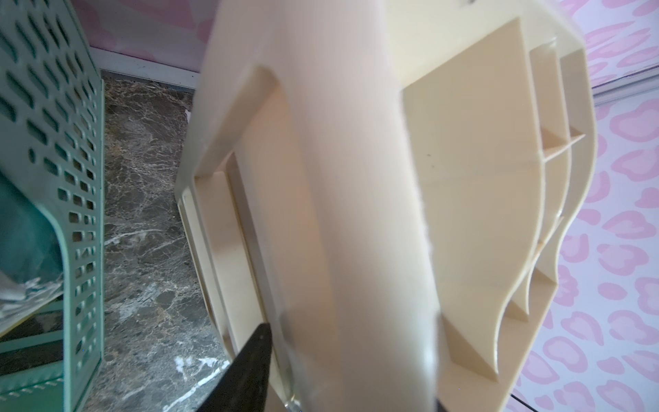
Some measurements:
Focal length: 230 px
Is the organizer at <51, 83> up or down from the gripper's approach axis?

For pointing at the organizer at <51, 83>, the required vertical shift in the gripper's own frame is up.

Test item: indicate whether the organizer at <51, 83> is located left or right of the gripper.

In the photo, the organizer at <51, 83> is found to the left of the gripper.

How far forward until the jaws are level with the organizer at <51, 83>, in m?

The approach-axis offset between the TCP and the organizer at <51, 83> is 0.083 metres.

